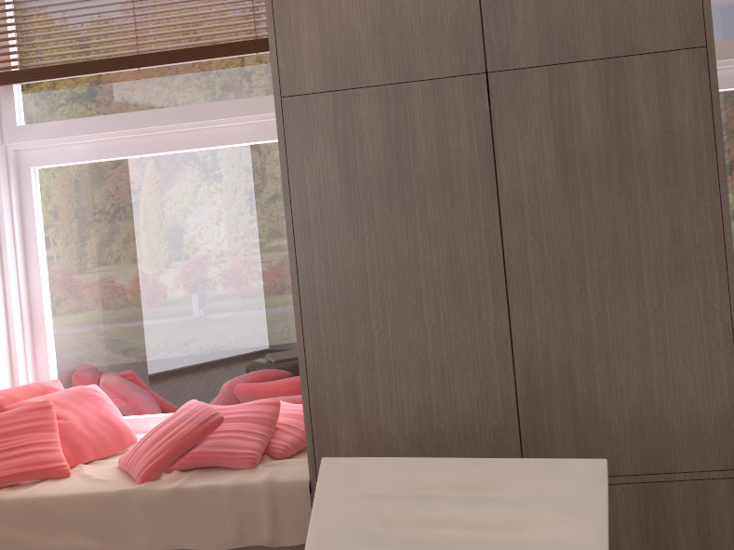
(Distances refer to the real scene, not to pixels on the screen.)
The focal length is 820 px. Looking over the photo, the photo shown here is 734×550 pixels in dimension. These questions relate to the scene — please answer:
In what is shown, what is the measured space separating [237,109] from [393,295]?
1.21 meters

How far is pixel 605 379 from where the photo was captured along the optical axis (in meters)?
2.60

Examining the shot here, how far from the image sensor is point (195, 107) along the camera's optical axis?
3.44 meters

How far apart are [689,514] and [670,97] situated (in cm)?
131

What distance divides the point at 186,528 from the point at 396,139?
148 centimetres

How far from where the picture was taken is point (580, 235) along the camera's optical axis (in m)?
2.59

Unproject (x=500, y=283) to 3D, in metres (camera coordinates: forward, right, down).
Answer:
(2.64, 0.43, 0.03)

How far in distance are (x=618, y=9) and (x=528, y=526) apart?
162 cm

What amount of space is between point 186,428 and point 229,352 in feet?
1.93

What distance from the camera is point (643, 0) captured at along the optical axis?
2.53 meters

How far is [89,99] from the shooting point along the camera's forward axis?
139 inches

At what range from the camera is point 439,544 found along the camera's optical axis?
1.89 m

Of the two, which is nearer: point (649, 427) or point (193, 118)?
point (649, 427)

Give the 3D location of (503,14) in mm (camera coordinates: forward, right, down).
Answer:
(2601, 436, -833)

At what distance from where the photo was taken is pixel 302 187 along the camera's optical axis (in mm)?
2726

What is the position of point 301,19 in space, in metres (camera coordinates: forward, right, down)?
(2.71, -0.21, -0.84)

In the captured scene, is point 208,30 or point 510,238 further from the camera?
point 208,30

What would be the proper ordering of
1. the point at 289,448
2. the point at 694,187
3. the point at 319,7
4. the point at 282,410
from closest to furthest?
the point at 694,187
the point at 319,7
the point at 289,448
the point at 282,410

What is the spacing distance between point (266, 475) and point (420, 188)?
1097mm

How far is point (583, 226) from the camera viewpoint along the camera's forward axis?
102 inches

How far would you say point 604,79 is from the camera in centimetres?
256

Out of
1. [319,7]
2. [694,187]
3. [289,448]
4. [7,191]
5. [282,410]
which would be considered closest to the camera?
[694,187]

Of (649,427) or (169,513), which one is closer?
(649,427)
